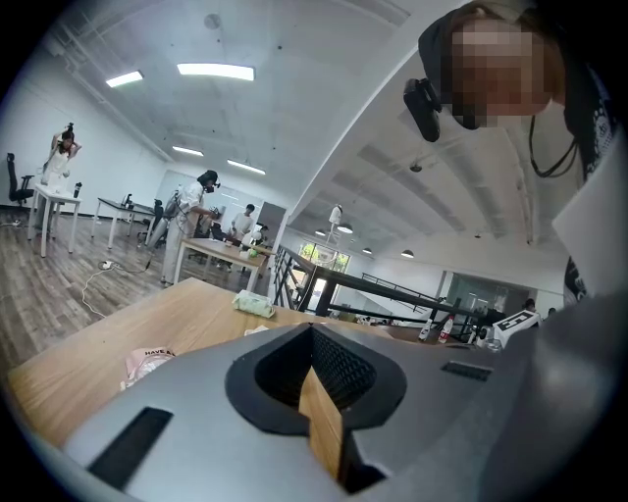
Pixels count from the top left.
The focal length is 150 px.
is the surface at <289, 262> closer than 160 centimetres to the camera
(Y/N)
N
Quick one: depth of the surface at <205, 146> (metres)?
4.059 metres
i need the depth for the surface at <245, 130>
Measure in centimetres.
321.9 centimetres
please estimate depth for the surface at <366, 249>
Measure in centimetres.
654.5 centimetres
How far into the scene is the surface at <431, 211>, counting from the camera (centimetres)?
387.7 centimetres
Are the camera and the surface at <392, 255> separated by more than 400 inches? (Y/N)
N
